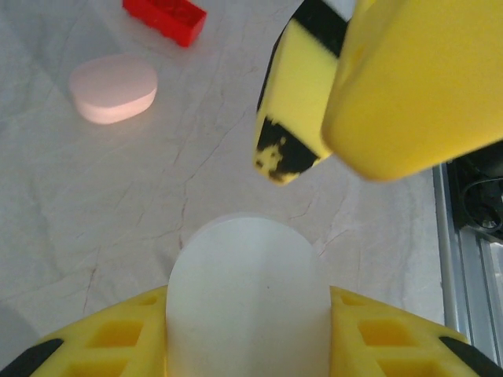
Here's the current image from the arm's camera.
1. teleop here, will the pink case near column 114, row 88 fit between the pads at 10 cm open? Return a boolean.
True
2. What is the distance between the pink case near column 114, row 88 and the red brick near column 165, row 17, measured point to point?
9.4 cm.
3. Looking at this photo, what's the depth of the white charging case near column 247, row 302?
6.9 cm.
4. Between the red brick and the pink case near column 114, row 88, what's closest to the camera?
The pink case.
